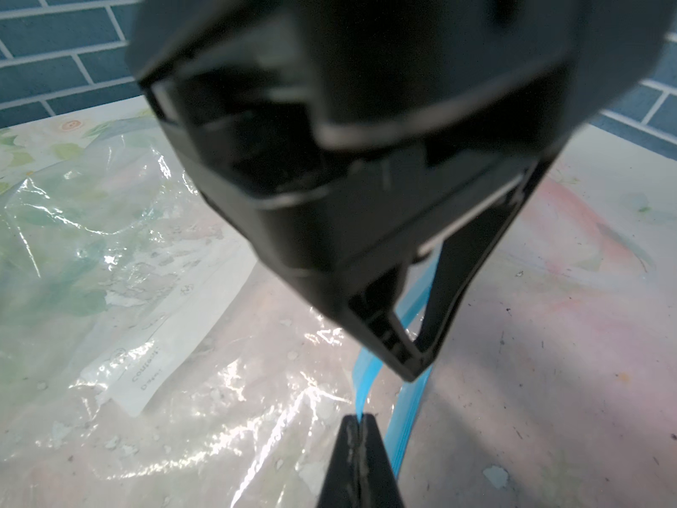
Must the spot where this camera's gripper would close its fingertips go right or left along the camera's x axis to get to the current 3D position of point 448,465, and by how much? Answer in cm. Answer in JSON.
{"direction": "right", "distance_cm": 5.4}

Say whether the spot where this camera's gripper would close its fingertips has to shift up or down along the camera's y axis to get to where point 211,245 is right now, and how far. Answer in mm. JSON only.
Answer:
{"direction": "up", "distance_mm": 60}

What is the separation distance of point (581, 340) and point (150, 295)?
30.9 centimetres

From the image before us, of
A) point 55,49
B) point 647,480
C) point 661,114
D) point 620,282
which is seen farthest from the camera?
point 55,49

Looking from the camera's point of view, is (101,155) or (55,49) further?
(55,49)

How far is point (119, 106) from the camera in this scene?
1.367ft

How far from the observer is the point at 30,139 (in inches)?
14.31

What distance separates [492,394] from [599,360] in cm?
8.1

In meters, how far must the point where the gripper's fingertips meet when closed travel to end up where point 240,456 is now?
0.095

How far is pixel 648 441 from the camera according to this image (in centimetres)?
14.8

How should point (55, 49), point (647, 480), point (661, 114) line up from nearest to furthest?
point (647, 480) < point (661, 114) < point (55, 49)

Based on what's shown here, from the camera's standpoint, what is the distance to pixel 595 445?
0.483 feet

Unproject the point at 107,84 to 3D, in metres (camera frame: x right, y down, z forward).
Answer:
(-0.338, -0.233, 0.453)

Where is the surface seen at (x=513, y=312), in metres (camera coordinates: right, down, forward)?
(0.128, 0.040, 0.201)

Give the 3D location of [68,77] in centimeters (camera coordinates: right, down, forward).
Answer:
(-37.0, -22.7, 42.8)

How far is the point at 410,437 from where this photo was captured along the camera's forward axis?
0.153m

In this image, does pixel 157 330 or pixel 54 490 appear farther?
pixel 157 330

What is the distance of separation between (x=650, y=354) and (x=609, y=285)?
0.174ft

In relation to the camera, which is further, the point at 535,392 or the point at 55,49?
the point at 55,49

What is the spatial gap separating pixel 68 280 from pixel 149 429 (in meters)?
0.141

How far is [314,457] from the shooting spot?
150 millimetres

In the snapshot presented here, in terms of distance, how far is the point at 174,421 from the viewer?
165mm

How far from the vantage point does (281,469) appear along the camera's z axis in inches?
5.79

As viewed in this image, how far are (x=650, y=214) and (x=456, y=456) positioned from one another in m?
0.300

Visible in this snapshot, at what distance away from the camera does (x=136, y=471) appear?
151mm

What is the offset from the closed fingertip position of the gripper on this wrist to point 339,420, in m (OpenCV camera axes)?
(-0.004, 0.035, 0.068)

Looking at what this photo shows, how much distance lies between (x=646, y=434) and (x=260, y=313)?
0.802 feet
